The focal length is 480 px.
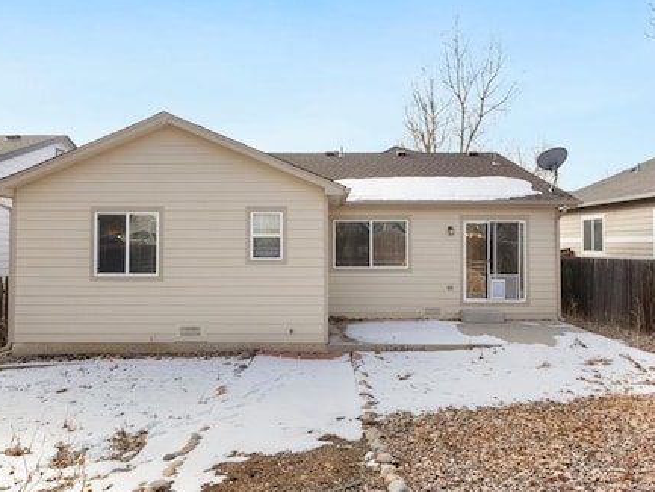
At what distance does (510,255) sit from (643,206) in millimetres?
5728

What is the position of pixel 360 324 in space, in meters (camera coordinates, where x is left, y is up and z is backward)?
(-0.73, -1.74, -10.63)

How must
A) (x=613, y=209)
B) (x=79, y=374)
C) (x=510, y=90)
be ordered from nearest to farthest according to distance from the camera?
(x=79, y=374), (x=613, y=209), (x=510, y=90)

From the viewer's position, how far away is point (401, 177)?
40.8 feet

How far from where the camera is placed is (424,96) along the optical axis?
23745 mm

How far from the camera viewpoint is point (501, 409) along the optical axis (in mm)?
5848

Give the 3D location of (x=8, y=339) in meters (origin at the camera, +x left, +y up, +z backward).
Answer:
(5.96, -1.74, -8.81)

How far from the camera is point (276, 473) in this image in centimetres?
405

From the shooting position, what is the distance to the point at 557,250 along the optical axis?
1099 cm

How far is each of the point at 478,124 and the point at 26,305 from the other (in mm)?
20400

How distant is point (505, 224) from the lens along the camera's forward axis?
11226 millimetres

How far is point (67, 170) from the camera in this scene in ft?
28.3

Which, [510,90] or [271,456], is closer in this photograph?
[271,456]

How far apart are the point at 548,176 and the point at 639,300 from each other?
19.1 metres

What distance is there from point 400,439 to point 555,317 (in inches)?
303

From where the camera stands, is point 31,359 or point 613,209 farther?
point 613,209

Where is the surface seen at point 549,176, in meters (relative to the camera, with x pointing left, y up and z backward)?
(-13.13, 4.13, -28.48)

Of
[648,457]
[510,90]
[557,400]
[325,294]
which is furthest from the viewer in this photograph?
[510,90]

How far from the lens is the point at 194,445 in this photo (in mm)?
4776

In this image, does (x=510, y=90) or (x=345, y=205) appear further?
(x=510, y=90)

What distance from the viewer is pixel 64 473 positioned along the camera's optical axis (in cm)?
433

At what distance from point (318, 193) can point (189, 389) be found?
403 centimetres

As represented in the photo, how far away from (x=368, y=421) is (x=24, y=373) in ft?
18.9
